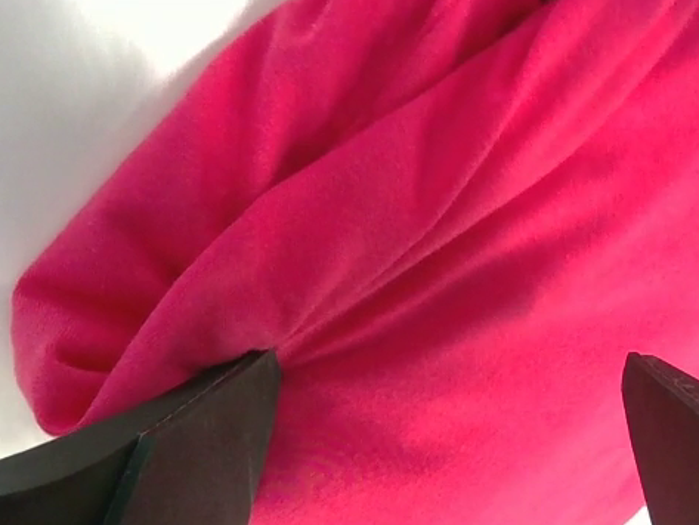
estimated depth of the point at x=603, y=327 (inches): 7
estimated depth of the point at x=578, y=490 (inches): 8
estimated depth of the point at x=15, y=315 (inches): 5
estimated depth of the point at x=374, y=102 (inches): 5
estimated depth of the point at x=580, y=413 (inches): 7
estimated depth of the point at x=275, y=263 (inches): 5
